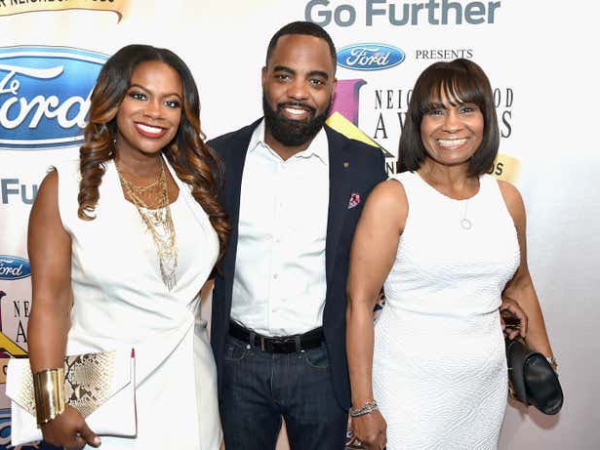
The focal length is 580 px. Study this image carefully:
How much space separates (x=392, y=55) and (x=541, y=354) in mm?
1459

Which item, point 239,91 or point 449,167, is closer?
point 449,167

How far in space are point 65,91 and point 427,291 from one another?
6.44 feet

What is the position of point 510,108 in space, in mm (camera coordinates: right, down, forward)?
(968, -533, 2663)

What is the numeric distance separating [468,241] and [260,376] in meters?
0.83

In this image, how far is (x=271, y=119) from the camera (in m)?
2.00

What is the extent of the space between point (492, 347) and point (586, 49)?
62.0 inches

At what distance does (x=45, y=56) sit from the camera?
2.73m

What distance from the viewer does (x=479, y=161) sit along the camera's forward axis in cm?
186

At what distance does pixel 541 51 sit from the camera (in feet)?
8.61

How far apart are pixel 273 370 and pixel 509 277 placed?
2.74 feet

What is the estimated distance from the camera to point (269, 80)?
2052 millimetres

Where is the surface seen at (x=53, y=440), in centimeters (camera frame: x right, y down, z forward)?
(-66, 58, 155)

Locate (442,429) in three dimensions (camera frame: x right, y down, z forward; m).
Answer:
(0.45, 0.65, 1.85)

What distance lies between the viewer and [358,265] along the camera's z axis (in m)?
1.78

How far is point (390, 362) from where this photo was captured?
1.84m

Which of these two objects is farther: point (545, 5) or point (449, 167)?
point (545, 5)

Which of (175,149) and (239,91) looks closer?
(175,149)

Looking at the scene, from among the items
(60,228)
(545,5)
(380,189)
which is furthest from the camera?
(545,5)

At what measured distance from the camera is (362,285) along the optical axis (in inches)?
70.5

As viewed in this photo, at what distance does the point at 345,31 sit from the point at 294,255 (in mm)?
1232

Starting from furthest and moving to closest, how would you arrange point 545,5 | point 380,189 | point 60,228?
point 545,5
point 380,189
point 60,228

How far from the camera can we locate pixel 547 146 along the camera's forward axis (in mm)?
2682
